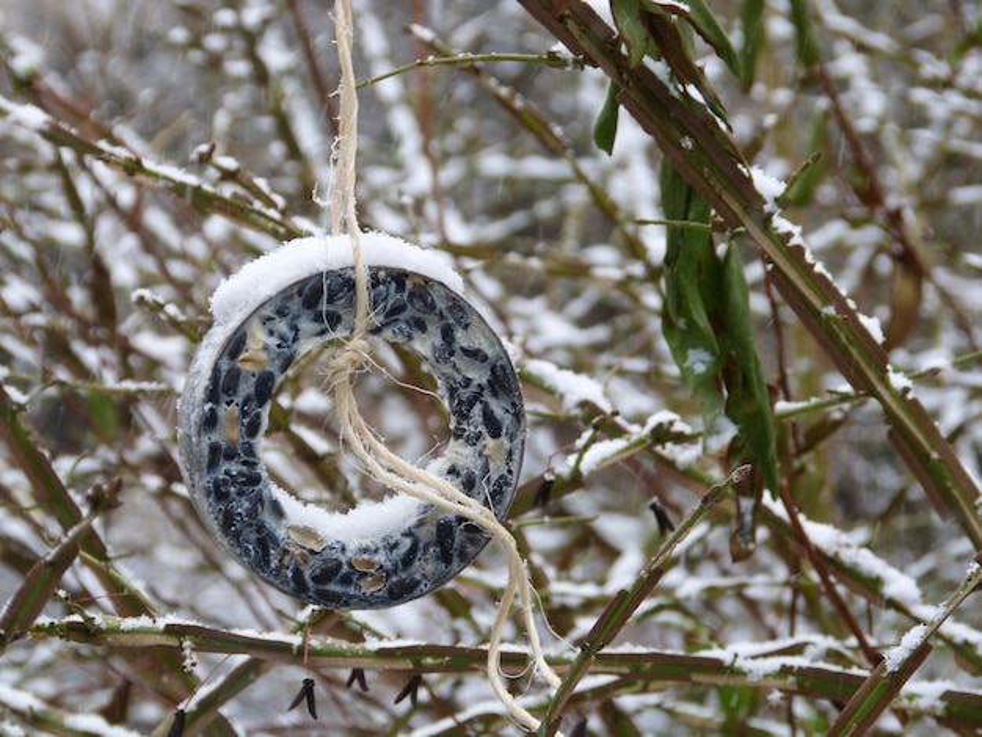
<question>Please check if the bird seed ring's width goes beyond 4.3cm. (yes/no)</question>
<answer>Yes</answer>
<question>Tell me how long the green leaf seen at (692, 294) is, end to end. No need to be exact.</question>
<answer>8cm</answer>
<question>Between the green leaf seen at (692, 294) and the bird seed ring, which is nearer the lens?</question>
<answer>The bird seed ring</answer>
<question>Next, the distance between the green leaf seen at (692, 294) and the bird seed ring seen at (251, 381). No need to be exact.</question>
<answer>15cm</answer>
